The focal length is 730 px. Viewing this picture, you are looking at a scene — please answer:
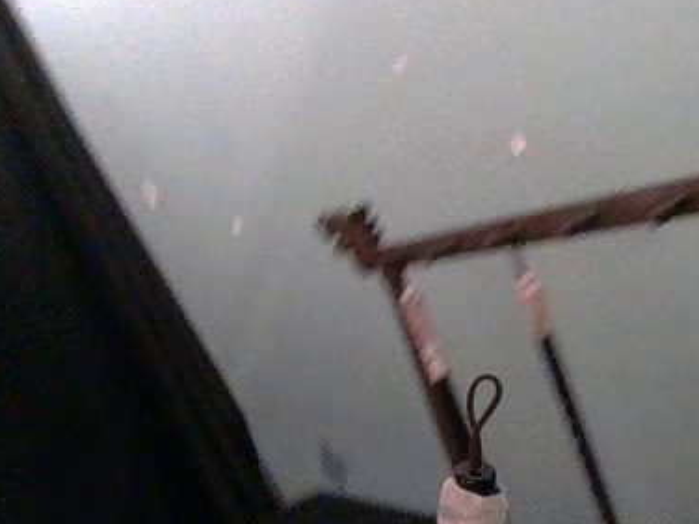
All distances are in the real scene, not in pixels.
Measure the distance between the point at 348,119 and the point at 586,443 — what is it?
15.08 inches

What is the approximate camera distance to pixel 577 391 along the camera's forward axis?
555 mm

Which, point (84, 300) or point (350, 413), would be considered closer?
point (350, 413)

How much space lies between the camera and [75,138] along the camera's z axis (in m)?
1.071

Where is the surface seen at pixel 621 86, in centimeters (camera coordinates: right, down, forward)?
(16.2, -10.4, 42.8)

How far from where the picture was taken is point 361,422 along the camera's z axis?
839 millimetres

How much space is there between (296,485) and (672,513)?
63.7 centimetres

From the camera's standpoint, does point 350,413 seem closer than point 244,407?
Yes

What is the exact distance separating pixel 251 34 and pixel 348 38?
131 millimetres

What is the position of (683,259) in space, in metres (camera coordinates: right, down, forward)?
(0.209, -0.002, 0.439)

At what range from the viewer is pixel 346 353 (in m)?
0.799

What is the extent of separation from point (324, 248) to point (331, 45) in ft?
0.689

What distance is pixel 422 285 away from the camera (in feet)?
2.129

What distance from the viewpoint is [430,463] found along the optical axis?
76.5cm

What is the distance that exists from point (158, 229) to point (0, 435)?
0.334 m

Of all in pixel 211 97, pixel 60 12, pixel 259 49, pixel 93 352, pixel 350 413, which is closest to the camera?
pixel 259 49

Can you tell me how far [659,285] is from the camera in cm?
46.0

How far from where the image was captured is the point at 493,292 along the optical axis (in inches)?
22.96

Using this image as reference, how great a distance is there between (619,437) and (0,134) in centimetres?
88.6

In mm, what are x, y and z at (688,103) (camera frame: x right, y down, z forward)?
(191, -90, 399)

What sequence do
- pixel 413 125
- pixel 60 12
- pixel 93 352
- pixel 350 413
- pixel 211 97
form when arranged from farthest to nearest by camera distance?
pixel 93 352 → pixel 60 12 → pixel 350 413 → pixel 211 97 → pixel 413 125

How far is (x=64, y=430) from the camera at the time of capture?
1.019 meters

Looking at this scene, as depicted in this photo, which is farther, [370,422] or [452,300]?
[370,422]
